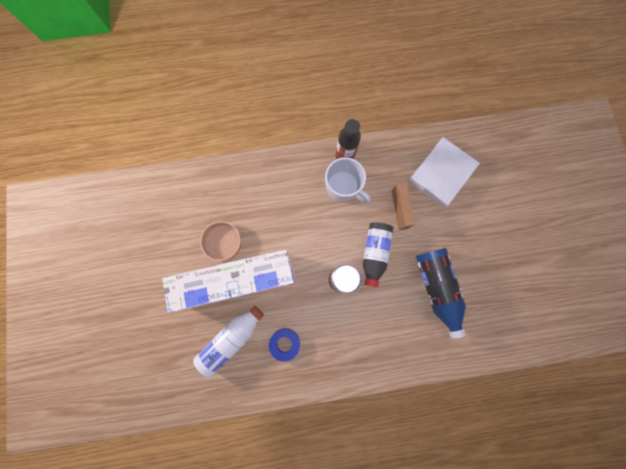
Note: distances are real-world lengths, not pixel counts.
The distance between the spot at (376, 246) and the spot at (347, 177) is 0.18 metres.
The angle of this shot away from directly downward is 9°.
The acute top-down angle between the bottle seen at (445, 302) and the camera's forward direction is 16°.
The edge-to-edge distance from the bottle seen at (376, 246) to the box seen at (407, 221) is 0.02 metres.
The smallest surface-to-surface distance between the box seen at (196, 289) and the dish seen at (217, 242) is 0.02 metres.
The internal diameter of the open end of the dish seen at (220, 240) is 0.08 metres.
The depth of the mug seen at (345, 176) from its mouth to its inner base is 0.06 metres.
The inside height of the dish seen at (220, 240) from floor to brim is 0.02 metres.
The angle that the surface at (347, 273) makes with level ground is 0°.
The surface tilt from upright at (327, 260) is 90°.
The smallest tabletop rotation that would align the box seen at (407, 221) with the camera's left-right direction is 82°.
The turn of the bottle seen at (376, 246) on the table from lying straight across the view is 79°.
